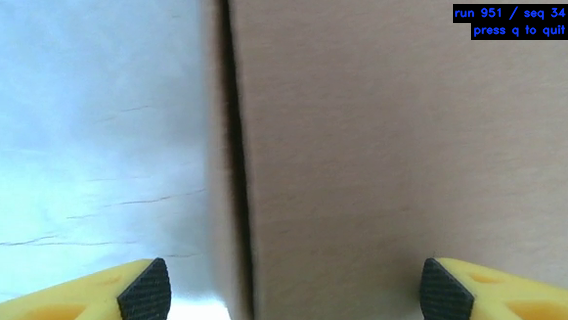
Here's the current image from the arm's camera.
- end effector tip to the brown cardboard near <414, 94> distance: 6.5 centimeters
